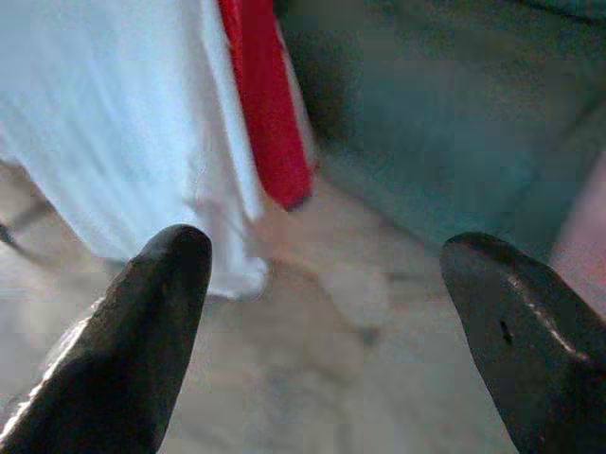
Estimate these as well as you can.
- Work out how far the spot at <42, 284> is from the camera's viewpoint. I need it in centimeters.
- 81.1 cm
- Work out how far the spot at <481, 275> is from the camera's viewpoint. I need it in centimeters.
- 8.2 cm
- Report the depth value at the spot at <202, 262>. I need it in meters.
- 0.093 m
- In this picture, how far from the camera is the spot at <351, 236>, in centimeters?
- 87.0 cm
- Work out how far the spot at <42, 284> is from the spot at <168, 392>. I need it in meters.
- 0.918 m
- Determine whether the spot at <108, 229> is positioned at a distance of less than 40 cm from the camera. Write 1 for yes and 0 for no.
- 0
